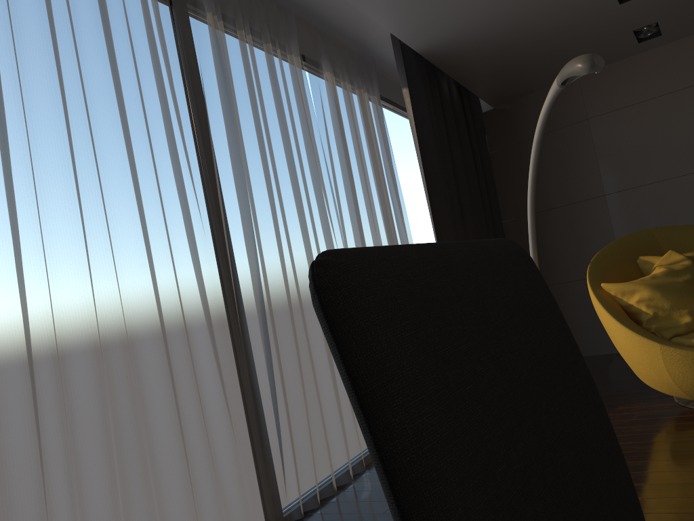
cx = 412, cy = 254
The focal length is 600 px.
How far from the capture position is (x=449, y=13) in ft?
11.7

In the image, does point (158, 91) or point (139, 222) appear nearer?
point (139, 222)

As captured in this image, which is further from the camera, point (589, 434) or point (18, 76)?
point (18, 76)

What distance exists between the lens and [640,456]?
2.64m

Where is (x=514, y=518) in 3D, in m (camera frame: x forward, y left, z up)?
(0.36, -0.06, -0.16)

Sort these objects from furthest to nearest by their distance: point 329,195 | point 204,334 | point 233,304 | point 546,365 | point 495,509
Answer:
point 329,195, point 233,304, point 204,334, point 546,365, point 495,509

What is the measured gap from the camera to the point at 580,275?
215 inches

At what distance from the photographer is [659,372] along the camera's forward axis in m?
2.95

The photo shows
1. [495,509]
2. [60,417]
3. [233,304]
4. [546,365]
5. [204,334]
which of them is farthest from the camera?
[233,304]

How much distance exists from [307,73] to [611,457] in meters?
3.66

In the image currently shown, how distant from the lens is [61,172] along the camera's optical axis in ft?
6.36

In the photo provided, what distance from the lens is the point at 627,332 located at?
3.03 meters

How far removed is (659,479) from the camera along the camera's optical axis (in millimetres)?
2345

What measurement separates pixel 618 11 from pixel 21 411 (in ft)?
13.4

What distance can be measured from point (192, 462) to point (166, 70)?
5.18 ft

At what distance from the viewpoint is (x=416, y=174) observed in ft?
17.2

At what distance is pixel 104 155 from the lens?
217 cm

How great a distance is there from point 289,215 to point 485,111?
353cm

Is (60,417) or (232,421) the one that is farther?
(232,421)

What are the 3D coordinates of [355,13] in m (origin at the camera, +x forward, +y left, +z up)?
(3.74, 0.36, 1.51)

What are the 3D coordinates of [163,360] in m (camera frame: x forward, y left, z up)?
(2.14, 0.89, -0.38)

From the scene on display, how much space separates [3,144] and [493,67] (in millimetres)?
3651

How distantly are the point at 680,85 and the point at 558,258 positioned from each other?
179 cm
